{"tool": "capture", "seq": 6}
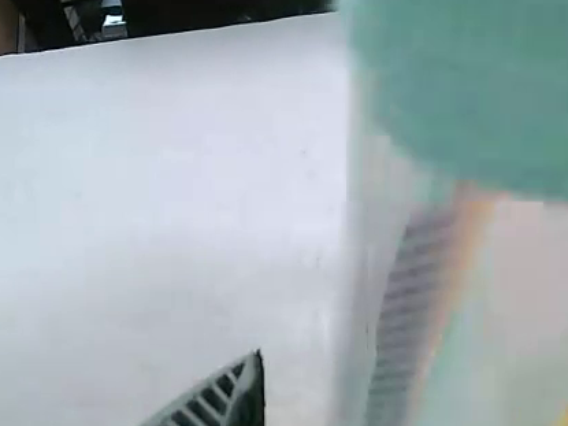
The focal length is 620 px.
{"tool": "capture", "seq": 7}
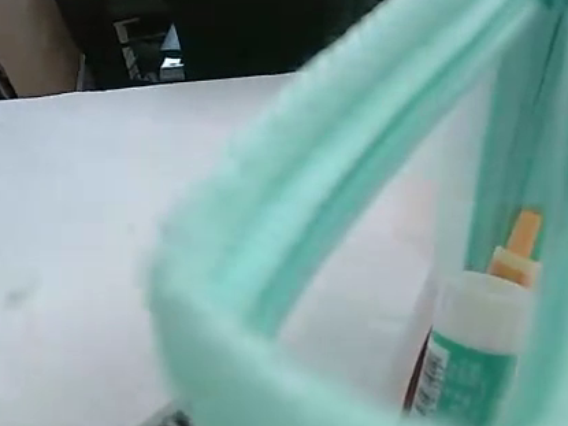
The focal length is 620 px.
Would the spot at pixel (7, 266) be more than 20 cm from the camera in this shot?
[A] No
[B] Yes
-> [B] Yes
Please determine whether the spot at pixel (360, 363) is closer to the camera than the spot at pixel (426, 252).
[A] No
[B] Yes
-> [B] Yes
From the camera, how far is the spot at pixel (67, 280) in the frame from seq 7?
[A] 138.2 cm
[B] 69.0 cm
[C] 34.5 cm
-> [C] 34.5 cm
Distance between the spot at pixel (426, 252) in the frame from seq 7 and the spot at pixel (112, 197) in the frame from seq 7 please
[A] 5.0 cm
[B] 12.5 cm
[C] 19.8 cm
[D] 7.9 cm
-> [C] 19.8 cm
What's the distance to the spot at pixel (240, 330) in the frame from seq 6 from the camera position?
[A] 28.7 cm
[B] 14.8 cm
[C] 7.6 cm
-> [A] 28.7 cm
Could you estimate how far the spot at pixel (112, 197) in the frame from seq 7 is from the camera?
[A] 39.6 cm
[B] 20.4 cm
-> [A] 39.6 cm
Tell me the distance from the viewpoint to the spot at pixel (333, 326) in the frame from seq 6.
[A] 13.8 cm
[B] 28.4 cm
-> [B] 28.4 cm
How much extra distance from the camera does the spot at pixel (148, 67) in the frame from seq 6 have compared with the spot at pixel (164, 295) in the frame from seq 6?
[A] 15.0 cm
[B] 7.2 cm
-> [A] 15.0 cm
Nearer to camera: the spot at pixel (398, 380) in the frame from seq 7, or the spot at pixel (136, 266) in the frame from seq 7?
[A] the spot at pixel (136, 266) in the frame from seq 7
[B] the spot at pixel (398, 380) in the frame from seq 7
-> [B] the spot at pixel (398, 380) in the frame from seq 7
